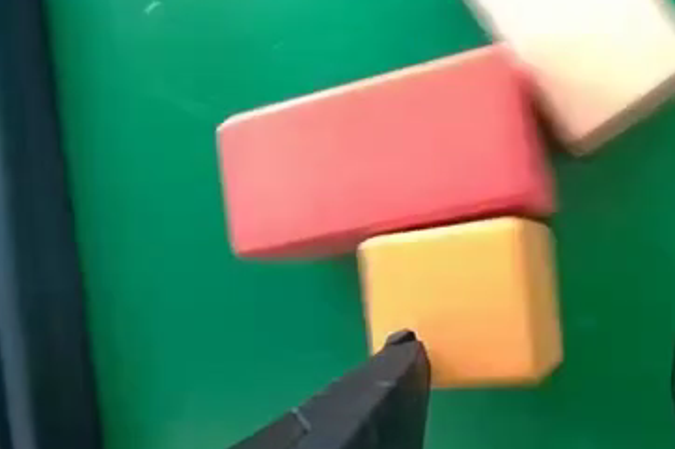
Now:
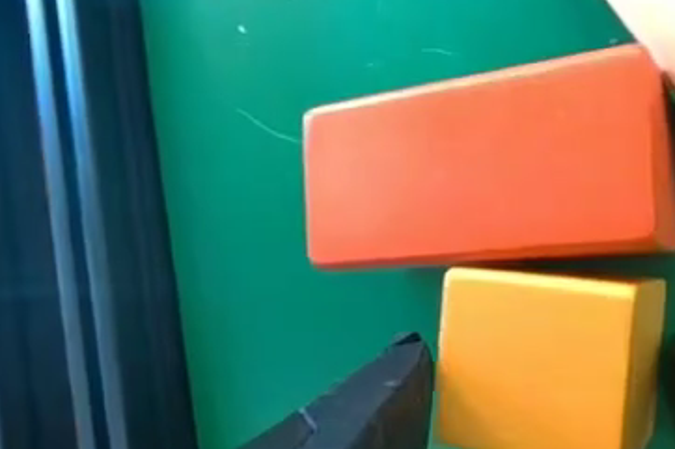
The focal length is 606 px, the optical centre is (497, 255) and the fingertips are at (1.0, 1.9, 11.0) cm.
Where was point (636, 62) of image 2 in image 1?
[499, 55]
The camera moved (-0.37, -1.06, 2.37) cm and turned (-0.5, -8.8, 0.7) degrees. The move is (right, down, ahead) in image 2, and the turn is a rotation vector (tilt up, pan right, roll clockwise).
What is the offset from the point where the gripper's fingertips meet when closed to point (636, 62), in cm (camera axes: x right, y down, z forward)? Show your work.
Match in image 1: (499, 55)
Lens distortion: small
Without the rotation = (499, 55) rotated by (0.5, 8.8, -0.7) degrees = (590, 46)
Shift in x = 590 - 636 = -46 px
Pixels from centre = 590 - 497 = 93 px
Depth = (focal length · move right - pixels from centre · move ahead) / shift = (606 · (-0.37) - 93 · 2.37) / (-46) = (-224.22 - 220.41) / (-46) = -444.63 / (-46) = 9.7 cm
Right of the camera = (x - centre x) · depth / focal length = (636 - 497) · 9.7 / 606 = 2.2 cm
Down from the camera = (y - centre y) · depth / focal length = (62 - 255) · 9.7 / 606 = -3.1 cm
Offset = (right, down, depth) - fingertips = (2.2, -3.1, 9.7) - (1.0, 1.9, 11.0) = (1.2, -5.0, -1.3) cm
Would the fingertips close on that exact spot? no
